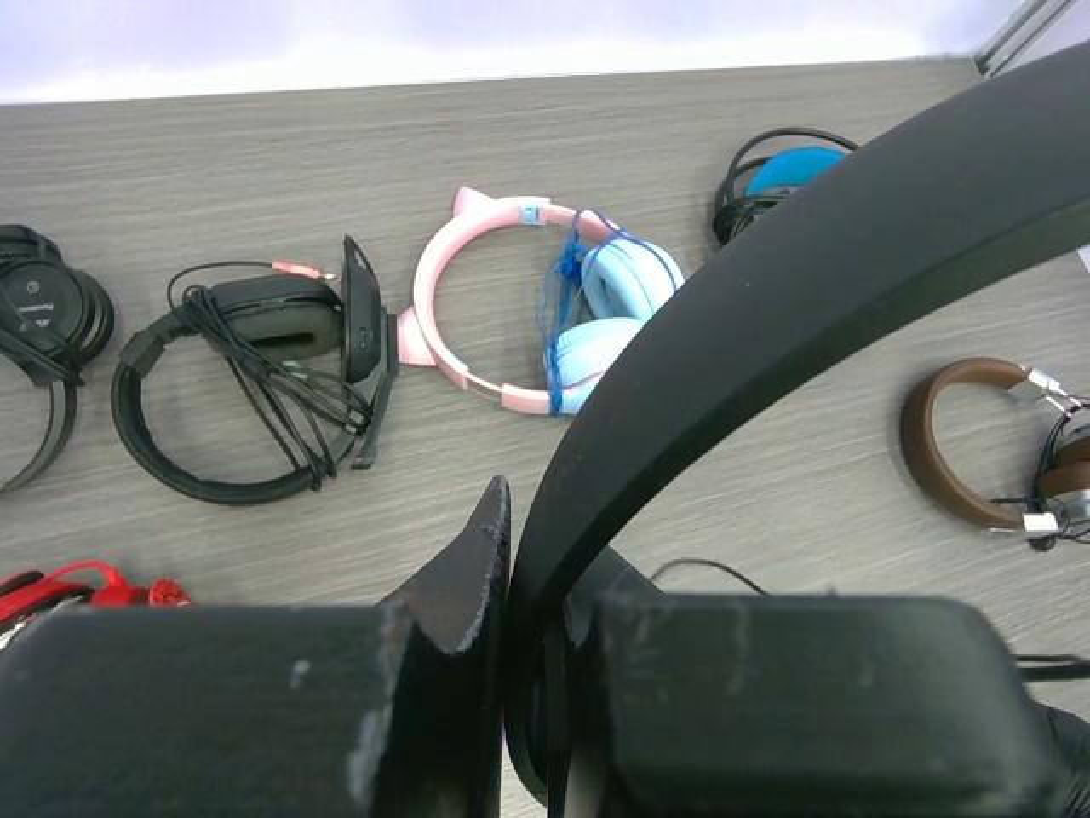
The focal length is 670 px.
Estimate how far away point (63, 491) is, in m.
0.432
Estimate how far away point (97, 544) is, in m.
0.426
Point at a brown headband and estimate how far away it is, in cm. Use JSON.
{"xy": [925, 460], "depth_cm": 54.4}
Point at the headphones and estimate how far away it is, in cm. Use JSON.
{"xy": [625, 273], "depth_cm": 48.6}
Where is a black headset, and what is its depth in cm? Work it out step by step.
Location: (281, 319)
Edge pixels: (113, 406), (395, 353)
Span in the image = sqrt((395 - 113)**2 + (406 - 353)**2) = 287 px
Real span ~ 17.8 cm
Depth = focal length * real span / span in the image = 670 * 17.8 / 287 = 41.6 cm
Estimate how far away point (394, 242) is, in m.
0.541
